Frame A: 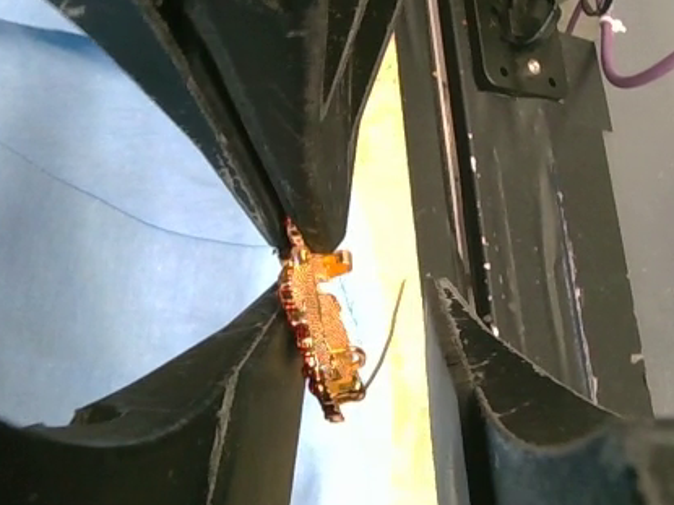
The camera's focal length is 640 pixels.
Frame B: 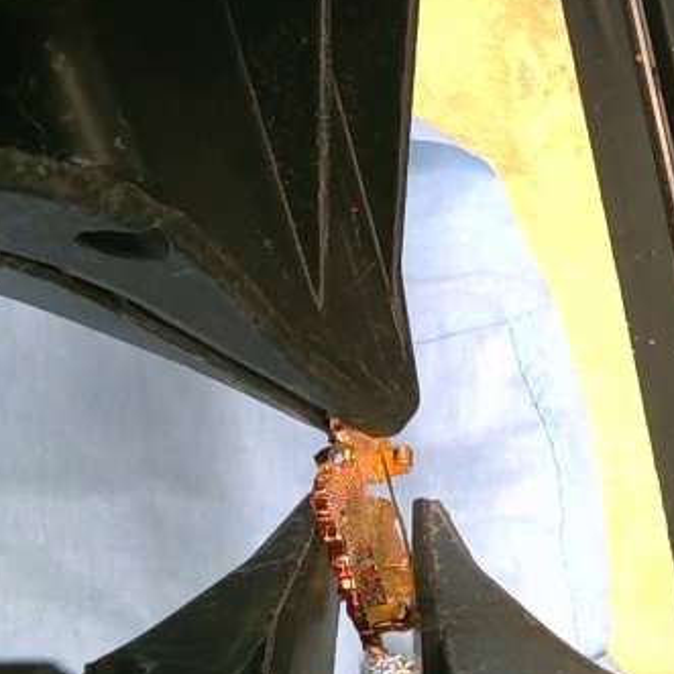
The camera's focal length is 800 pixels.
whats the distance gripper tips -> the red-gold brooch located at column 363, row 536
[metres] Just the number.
0.023
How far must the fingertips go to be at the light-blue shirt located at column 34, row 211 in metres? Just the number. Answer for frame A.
0.142
